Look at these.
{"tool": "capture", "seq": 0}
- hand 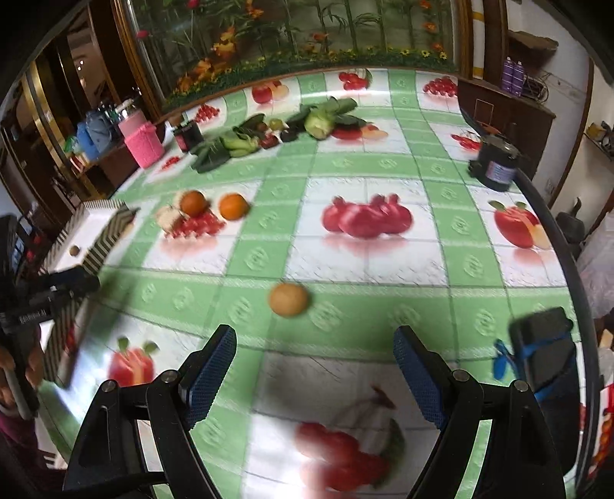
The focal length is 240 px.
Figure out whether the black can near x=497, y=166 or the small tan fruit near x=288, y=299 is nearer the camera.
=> the small tan fruit
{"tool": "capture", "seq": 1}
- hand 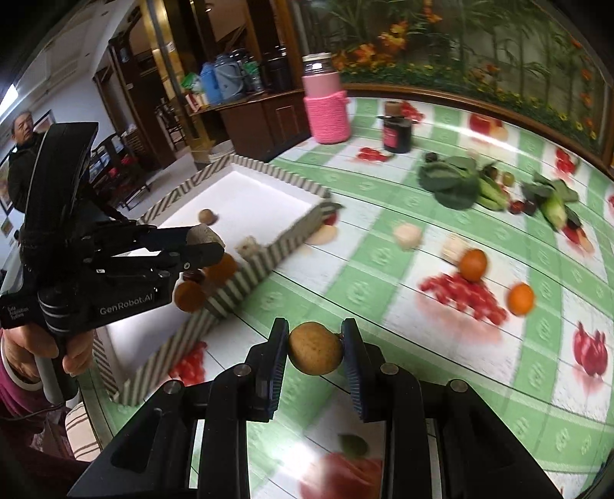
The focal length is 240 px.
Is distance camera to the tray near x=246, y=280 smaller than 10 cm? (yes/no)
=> no
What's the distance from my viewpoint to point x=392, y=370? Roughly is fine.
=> 8 cm
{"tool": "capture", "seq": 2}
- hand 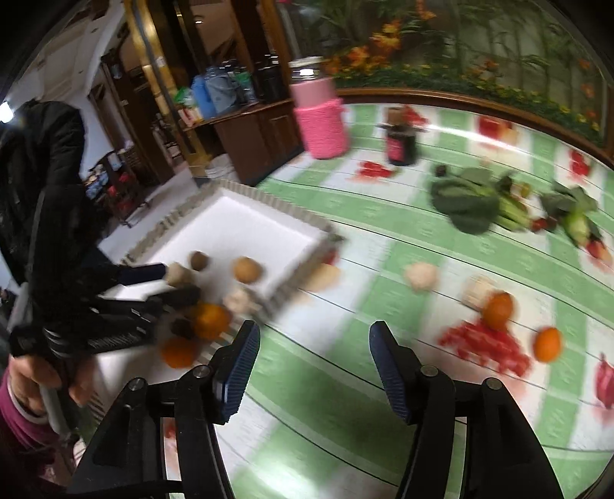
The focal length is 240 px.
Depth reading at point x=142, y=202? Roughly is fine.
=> 253 cm
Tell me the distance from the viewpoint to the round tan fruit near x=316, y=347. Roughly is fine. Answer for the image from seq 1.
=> 10 cm
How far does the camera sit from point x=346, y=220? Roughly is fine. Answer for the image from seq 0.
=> 22 cm
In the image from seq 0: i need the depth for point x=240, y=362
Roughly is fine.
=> 16 cm
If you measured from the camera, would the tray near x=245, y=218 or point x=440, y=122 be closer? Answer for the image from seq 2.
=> the tray near x=245, y=218
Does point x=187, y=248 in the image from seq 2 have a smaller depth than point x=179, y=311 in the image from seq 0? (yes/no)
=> no
